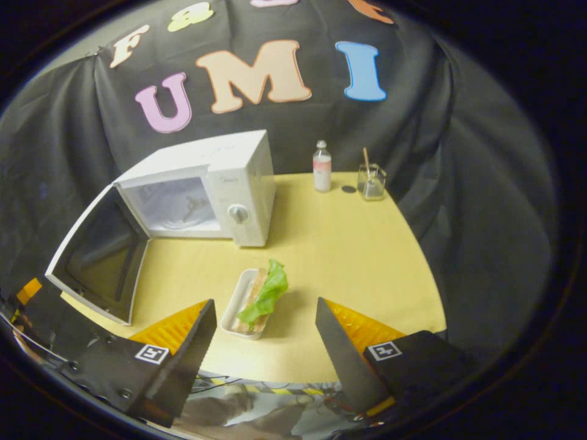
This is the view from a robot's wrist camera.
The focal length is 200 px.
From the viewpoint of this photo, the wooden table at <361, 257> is 44 centimeters away.
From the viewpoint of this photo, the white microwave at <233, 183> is 35 centimeters away.
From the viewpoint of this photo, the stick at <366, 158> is 63 centimeters away.
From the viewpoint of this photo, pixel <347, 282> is 39 centimeters away.
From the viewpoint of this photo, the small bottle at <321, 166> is 61 centimeters away.
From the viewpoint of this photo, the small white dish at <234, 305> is 34 centimeters away.
